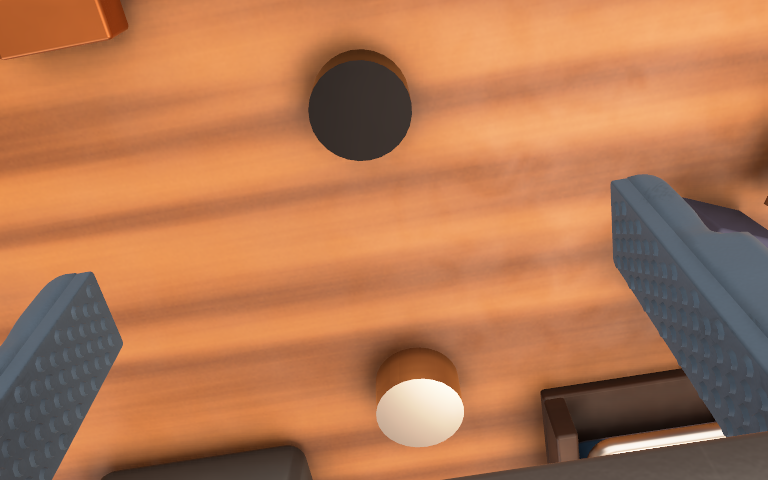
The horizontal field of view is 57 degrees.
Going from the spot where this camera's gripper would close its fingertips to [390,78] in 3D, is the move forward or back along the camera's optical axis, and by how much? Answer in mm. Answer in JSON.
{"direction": "forward", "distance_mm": 152}

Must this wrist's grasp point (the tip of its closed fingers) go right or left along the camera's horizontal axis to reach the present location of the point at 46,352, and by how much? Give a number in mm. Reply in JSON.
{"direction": "left", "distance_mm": 55}

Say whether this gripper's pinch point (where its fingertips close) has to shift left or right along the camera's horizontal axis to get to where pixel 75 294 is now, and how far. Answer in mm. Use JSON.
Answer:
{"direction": "left", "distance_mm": 56}

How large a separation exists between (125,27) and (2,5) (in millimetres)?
47

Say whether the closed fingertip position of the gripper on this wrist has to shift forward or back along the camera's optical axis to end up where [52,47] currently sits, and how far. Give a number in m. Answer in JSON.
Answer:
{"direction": "forward", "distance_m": 0.140}

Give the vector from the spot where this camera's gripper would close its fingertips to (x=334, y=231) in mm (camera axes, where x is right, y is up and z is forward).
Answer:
(-19, 10, 209)

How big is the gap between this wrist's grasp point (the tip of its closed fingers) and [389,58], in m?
0.192

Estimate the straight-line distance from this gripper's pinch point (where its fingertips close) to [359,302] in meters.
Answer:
0.231

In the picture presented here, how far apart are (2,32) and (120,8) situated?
0.158 ft

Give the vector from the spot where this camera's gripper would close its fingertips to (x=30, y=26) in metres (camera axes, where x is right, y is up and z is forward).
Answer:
(-0.139, 0.094, 0.136)

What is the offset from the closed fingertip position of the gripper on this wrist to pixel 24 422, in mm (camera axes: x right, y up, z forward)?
(-54, -25, -34)

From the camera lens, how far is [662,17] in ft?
1.037

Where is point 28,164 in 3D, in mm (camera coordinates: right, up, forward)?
(-174, 37, 342)

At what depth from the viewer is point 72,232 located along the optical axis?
35.9cm

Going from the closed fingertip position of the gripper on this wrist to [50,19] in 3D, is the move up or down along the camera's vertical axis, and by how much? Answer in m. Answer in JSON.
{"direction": "up", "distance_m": 0.096}

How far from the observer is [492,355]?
1.311 feet

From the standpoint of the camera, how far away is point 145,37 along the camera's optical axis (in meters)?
0.316

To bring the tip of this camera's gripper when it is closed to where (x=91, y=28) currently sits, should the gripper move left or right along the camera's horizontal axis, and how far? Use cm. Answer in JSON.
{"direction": "left", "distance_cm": 11.4}

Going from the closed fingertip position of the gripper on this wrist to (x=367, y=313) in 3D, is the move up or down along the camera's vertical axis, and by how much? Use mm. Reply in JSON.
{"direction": "down", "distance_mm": 35}

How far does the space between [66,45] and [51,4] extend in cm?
1.7
